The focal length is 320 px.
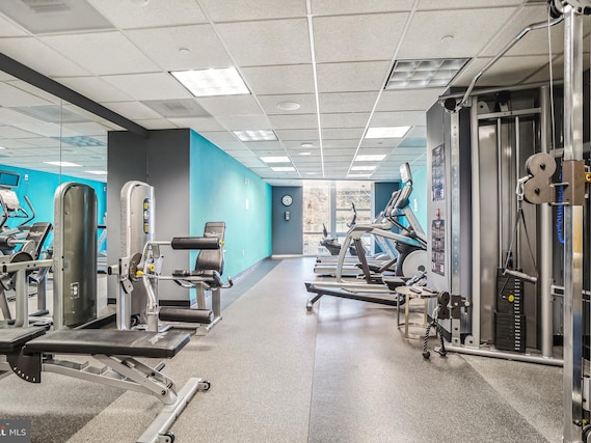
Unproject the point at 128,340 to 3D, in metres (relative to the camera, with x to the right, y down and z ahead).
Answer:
(-0.96, 0.68, 1.80)

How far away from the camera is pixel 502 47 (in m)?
2.42

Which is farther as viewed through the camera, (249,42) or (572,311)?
(249,42)

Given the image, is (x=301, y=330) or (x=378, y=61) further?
(x=301, y=330)

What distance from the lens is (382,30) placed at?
2.16 metres

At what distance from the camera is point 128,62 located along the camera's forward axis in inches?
101

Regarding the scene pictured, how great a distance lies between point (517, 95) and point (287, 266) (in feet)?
21.4

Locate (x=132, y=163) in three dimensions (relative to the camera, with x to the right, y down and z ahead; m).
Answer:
(-2.29, -0.82, 4.43)

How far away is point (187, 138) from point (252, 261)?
14.3 ft

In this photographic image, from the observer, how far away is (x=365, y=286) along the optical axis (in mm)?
4265

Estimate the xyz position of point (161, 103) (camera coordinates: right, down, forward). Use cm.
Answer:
(-148, -131, 349)

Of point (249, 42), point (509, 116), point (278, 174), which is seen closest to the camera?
point (249, 42)

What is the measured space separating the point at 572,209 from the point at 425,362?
70.0 inches

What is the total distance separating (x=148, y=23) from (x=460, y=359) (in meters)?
3.50

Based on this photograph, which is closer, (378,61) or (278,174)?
(378,61)

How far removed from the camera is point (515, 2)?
6.31 ft

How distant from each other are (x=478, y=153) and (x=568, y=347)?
1956 mm

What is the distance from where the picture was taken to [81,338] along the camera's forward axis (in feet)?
6.03

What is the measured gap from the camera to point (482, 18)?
6.74 ft

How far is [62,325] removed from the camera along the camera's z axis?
2996 millimetres

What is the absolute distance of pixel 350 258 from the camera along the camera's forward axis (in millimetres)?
7787

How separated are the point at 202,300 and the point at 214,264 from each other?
16.9 inches

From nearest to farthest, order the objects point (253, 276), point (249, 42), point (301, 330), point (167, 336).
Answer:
point (167, 336) < point (249, 42) < point (301, 330) < point (253, 276)
